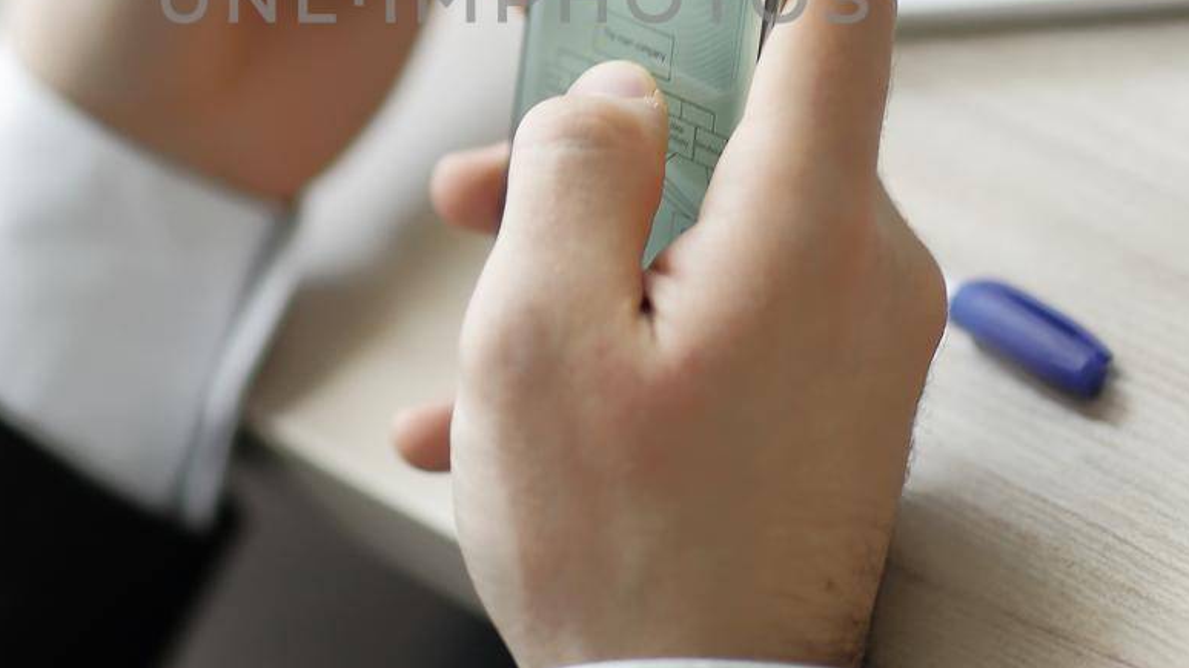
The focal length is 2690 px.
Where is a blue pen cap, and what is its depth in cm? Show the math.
Location: (1033, 337)
Endpoints: (954, 292), (1105, 378)
Apparent span = √((1105 − 954)² + (378 − 292)²) = 174 px
Physical span ≈ 3.4 cm
Distance = focal length × physical span / apparent span = 2690 × 3.4 / 174 = 52.6 cm
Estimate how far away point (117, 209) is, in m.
0.653
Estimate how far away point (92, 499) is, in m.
0.663
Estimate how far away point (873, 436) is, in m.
0.497
